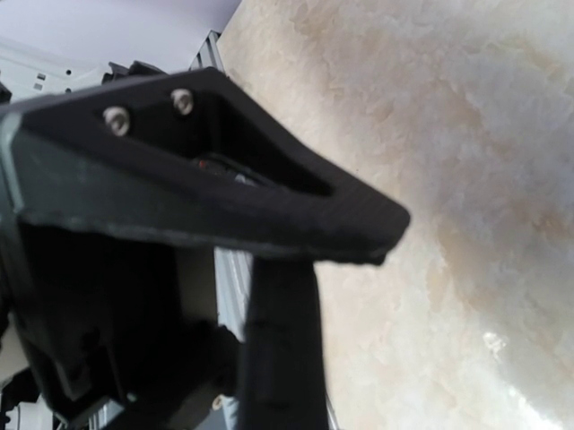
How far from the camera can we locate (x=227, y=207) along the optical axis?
0.079m

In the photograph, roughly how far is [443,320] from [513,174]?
8.7 centimetres

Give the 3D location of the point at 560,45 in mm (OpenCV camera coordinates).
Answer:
(150, -92, 215)

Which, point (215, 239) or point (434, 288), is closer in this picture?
point (215, 239)

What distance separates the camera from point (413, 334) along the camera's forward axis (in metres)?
0.254

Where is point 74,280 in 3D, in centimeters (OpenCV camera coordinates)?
(-5.2, 1.6, 10.8)

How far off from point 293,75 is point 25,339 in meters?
0.375

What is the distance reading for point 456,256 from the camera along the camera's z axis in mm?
244

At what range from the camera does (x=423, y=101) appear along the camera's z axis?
290 mm

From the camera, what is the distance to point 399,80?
12.35 inches

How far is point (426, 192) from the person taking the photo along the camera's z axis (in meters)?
0.272

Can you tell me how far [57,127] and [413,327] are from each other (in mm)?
227

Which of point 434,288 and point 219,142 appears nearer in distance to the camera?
point 219,142

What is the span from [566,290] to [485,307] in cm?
4.4

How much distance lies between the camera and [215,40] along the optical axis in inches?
26.28

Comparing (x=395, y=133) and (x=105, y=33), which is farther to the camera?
(x=105, y=33)

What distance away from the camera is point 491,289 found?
0.221 m
